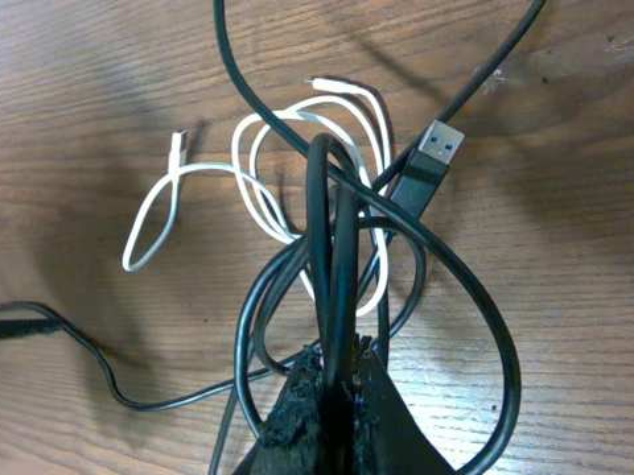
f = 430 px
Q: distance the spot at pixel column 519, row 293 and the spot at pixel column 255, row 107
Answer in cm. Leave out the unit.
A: 17.0
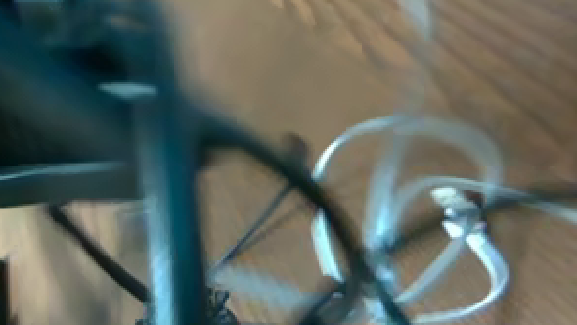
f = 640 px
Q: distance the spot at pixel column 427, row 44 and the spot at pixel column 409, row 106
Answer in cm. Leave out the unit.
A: 4.6
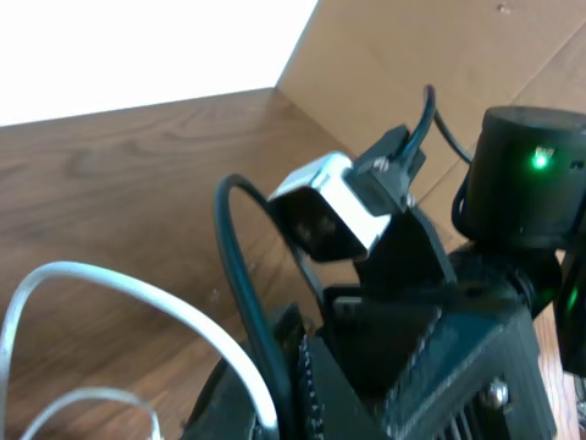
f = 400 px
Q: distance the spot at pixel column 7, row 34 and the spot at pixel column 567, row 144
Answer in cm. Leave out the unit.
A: 47.5
